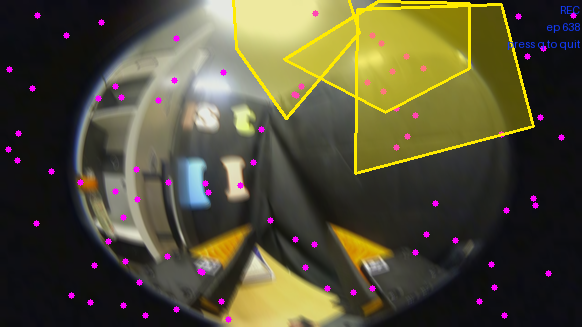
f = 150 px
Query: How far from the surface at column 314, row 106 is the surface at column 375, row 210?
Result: 0.776 m
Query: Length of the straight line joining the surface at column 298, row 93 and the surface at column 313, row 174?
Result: 0.719 m
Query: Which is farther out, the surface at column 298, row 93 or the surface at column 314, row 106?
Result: the surface at column 298, row 93
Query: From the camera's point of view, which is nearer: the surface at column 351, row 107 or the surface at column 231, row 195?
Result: the surface at column 351, row 107
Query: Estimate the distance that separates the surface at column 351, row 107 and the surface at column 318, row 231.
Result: 0.840 m
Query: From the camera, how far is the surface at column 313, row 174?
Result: 0.836 m
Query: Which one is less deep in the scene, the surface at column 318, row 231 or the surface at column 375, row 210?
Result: the surface at column 375, row 210
